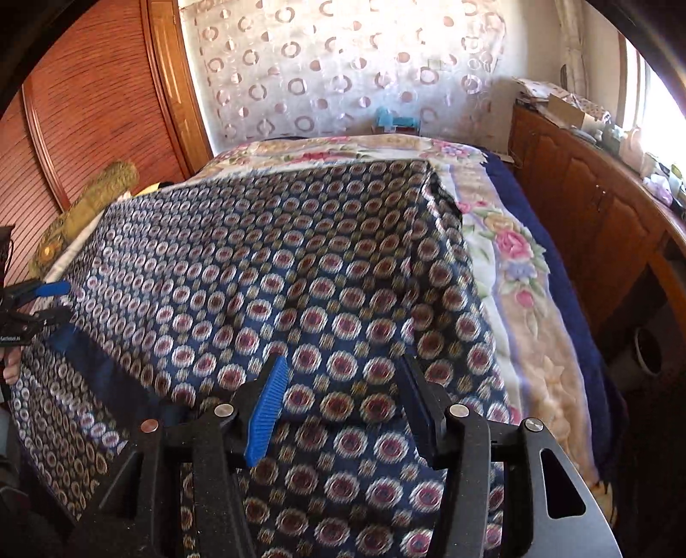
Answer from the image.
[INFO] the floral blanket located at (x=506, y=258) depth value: 23.3in
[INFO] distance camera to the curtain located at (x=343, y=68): 55.8in
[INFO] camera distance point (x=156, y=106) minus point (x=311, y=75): -25.0in
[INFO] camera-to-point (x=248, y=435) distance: 2.6in
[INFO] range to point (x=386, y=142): 46.8in
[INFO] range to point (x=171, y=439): 2.4in
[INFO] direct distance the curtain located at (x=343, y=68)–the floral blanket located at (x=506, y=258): 70.4in
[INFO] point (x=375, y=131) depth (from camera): 65.9in
